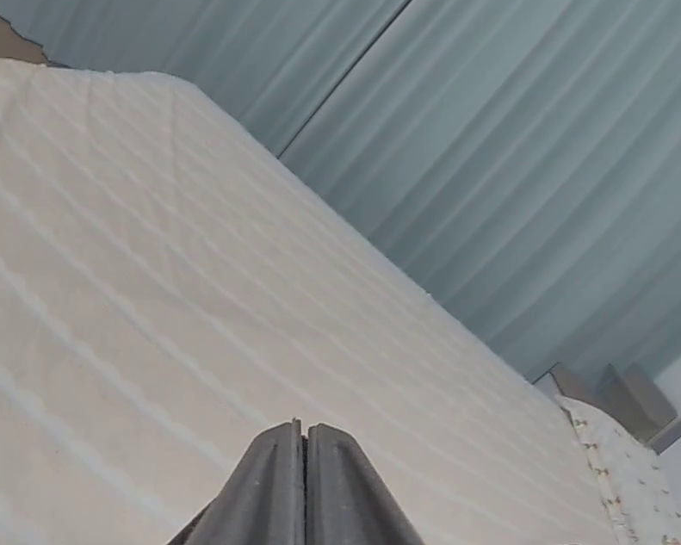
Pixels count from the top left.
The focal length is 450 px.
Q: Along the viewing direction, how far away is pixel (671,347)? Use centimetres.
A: Roughly 159.8 cm
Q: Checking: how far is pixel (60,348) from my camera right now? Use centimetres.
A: Roughly 33.6 cm
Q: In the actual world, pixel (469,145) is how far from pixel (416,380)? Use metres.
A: Roughly 0.873 m
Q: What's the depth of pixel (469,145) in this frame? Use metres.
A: Roughly 1.367 m
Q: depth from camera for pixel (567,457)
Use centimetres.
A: Roughly 104.4 cm
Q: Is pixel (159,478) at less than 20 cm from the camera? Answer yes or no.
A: No
